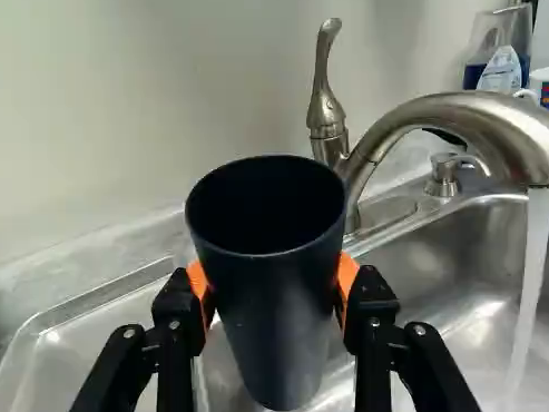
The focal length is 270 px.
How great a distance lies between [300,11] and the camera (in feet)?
1.174

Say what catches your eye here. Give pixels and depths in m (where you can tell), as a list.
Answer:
- sink (450, 262): 0.436 m
- dark cup (277, 295)
- faucet (461, 118): 0.182 m

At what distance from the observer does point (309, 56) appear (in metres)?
0.388

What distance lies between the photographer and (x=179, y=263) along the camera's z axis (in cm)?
41.3

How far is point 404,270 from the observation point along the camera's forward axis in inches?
16.17

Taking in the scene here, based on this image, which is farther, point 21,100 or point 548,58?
point 548,58

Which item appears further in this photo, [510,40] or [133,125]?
[510,40]

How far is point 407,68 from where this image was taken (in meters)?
0.453

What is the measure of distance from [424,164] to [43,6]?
1.953 feet

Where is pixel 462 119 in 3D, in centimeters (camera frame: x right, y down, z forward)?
(12.8, -5.9, 18.2)

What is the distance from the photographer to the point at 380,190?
48.5cm

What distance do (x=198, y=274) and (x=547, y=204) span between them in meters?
0.220

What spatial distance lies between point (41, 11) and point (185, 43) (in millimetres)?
147

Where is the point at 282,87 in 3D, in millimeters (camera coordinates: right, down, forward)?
(11, -175, 393)

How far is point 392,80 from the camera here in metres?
0.453

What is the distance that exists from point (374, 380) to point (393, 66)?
480 millimetres

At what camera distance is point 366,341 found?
0.377ft

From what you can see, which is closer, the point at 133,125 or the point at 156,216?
the point at 133,125
